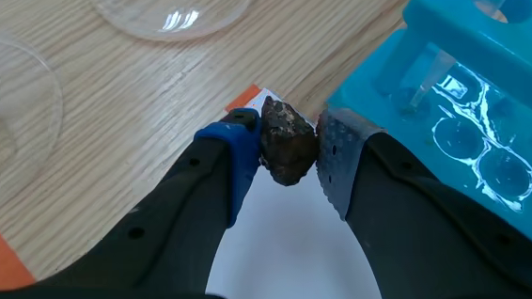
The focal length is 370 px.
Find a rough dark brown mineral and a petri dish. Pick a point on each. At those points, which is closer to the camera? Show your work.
Rough dark brown mineral: at (289, 140), depth ~ 12.4 cm
Petri dish: at (138, 2), depth ~ 18.7 cm
Comparison: 12.4 < 18.7
Closer to the camera: rough dark brown mineral
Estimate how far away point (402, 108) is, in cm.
15.1
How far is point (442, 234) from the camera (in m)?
0.077
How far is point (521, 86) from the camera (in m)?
0.095
